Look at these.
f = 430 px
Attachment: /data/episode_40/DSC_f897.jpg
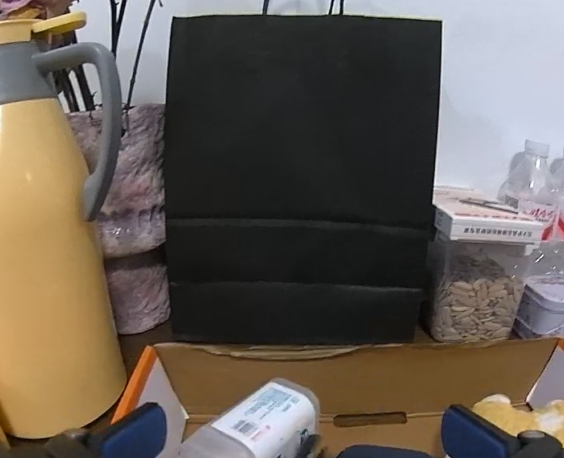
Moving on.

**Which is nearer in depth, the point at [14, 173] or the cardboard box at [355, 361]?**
The closer one is the point at [14, 173].

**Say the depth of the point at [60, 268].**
It's roughly 0.269 m from the lens.

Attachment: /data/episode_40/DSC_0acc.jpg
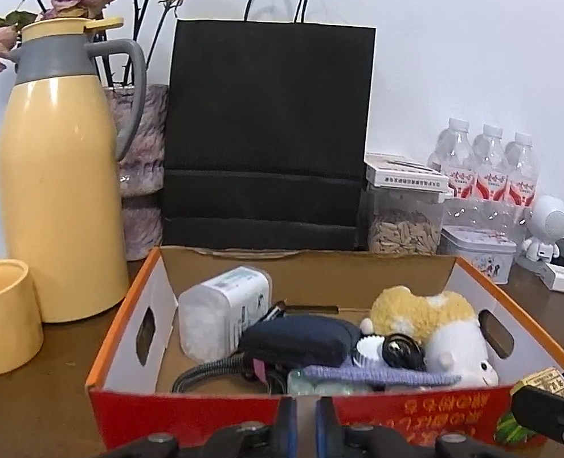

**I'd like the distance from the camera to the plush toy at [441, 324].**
About 0.344 m from the camera.

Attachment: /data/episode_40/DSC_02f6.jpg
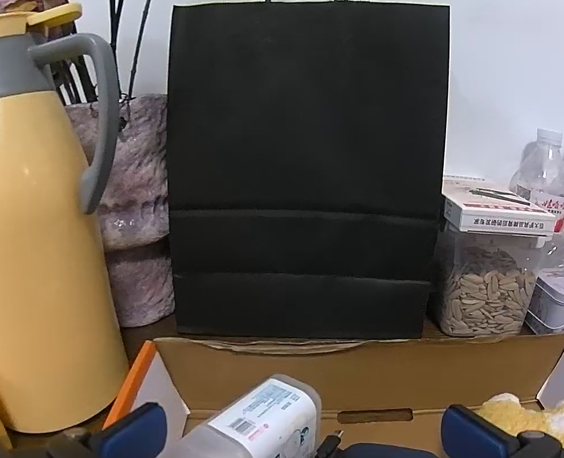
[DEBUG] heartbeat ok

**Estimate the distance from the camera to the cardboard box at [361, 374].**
0.284 m or so.

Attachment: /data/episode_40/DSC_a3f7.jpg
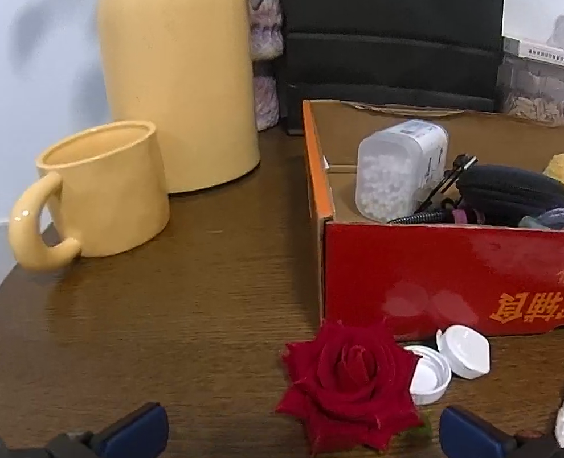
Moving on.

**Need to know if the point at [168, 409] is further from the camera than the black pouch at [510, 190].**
No

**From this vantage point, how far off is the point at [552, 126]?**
The point at [552, 126] sits about 0.359 m away.

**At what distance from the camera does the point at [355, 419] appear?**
Roughly 0.144 m.

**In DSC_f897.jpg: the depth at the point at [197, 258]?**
About 0.410 m.

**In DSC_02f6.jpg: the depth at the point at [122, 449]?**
Maybe 0.102 m.

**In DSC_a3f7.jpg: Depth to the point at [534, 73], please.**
Depth: 0.430 m.

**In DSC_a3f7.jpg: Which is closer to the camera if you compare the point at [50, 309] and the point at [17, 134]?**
Going with the point at [50, 309].

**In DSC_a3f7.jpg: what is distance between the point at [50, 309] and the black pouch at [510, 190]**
Somewhere around 0.292 m.

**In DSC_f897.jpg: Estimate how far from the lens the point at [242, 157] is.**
I'd estimate 0.390 m.

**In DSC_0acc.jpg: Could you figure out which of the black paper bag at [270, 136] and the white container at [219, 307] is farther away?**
The farther one is the black paper bag.

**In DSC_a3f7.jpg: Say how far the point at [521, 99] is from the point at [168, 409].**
Looks like 0.517 m.

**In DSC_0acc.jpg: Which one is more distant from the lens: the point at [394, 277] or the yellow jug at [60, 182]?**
The point at [394, 277] is further away.

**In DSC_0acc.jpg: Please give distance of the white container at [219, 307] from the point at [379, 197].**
About 0.293 m apart.

